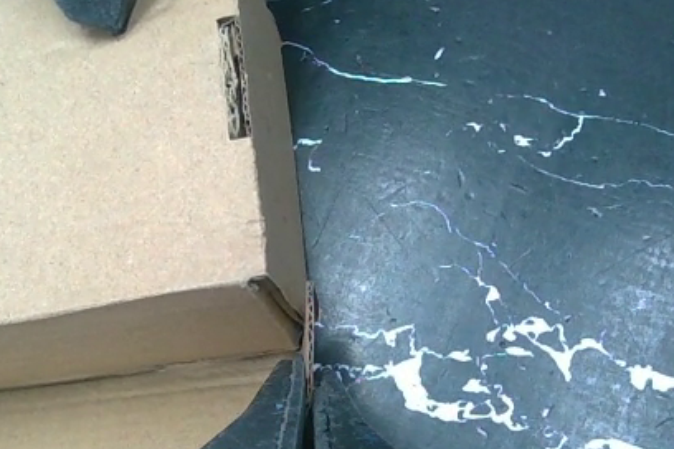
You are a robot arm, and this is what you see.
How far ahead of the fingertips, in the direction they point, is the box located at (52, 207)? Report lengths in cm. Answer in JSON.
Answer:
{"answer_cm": 1.9}
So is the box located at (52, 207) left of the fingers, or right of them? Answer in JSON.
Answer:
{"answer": "left"}
